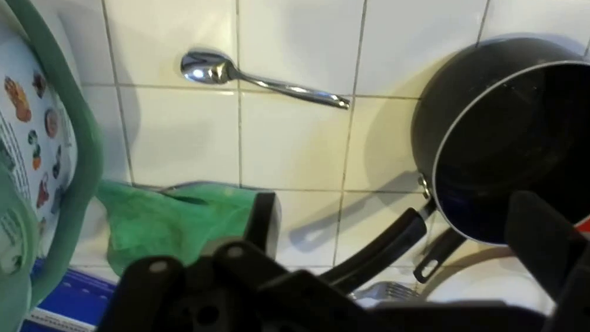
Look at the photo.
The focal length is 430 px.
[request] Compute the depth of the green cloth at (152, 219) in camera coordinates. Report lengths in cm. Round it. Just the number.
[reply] 47
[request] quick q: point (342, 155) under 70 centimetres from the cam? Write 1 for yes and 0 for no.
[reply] 1
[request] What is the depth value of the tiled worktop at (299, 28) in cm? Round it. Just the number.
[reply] 39
